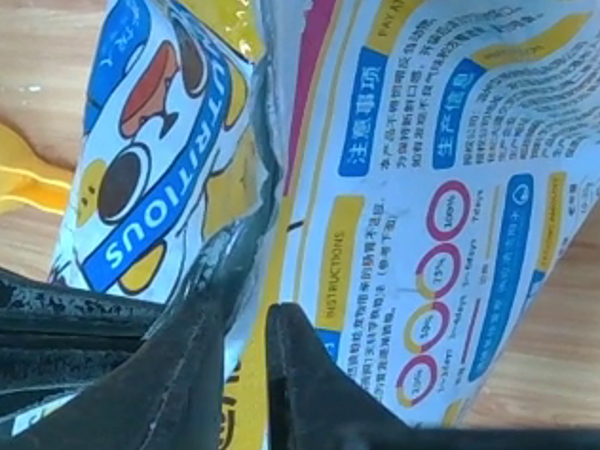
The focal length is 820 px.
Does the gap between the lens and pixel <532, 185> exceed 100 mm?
yep
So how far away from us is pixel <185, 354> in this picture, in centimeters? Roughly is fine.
roughly 11 cm
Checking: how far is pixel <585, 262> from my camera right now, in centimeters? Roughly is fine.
roughly 38 cm
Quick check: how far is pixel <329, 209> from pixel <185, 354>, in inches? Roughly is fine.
roughly 4 in
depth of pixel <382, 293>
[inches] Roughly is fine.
roughly 9 in
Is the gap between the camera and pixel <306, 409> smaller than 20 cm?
yep
